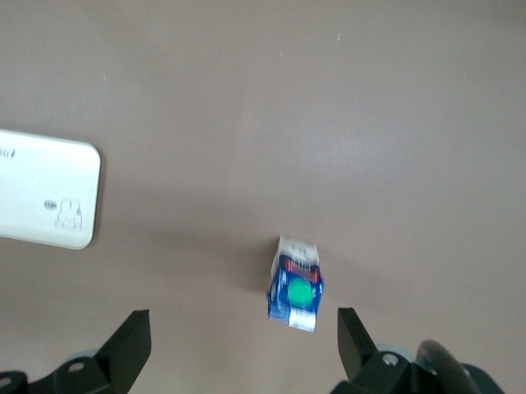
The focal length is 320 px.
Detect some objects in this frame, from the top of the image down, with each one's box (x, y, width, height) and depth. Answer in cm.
1. white plastic case: [0, 129, 101, 120]; 65.7 cm
2. small blue carton: [267, 235, 57, 97]; 41.2 cm

